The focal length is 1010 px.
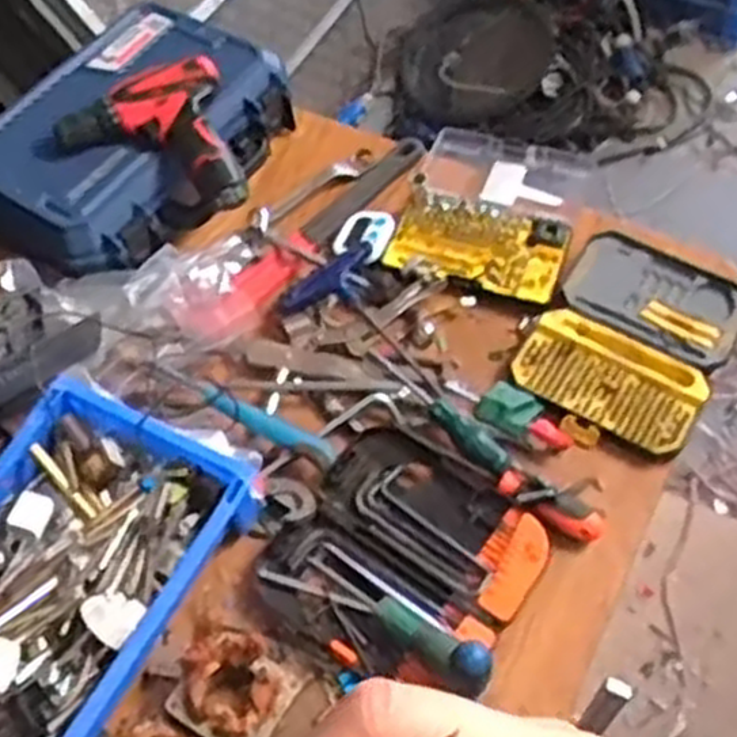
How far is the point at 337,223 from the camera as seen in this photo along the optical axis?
1152mm

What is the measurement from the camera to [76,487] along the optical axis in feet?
2.977

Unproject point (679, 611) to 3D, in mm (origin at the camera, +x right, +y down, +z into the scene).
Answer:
(504, 392, 1648)

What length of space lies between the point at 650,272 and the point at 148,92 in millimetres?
581

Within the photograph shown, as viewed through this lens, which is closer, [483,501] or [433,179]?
[483,501]

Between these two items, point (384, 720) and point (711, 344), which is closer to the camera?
point (384, 720)

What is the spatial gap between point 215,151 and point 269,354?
0.224 m

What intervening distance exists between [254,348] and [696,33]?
1.947m

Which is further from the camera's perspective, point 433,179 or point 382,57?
point 382,57

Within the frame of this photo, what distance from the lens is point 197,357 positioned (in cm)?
100.9

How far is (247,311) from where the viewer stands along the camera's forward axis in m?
1.067

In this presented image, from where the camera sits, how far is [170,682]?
90.2 cm

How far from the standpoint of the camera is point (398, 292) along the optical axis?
1.068m

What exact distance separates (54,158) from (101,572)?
0.483 metres

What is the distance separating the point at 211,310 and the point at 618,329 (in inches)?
16.90

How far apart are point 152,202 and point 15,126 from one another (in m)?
0.199

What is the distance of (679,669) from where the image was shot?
1586 millimetres

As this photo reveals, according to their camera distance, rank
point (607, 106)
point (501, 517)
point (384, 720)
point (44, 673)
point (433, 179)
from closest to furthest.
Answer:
point (384, 720) < point (44, 673) < point (501, 517) < point (433, 179) < point (607, 106)

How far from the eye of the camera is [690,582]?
1.673 meters

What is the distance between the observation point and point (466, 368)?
41.63 inches

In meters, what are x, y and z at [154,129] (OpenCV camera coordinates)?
(-0.233, -0.260, 1.096)

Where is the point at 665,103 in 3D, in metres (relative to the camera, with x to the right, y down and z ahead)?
(0.715, -0.636, 2.373)

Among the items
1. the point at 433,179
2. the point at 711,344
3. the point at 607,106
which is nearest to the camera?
the point at 711,344
